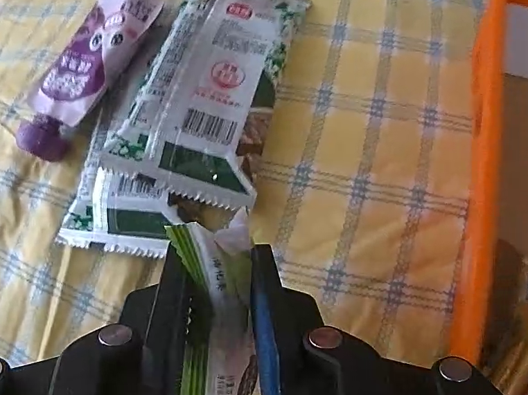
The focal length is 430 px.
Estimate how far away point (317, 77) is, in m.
0.232
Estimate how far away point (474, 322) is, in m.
0.100
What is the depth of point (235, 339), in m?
0.109
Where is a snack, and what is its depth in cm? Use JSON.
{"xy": [195, 126], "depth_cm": 20.4}
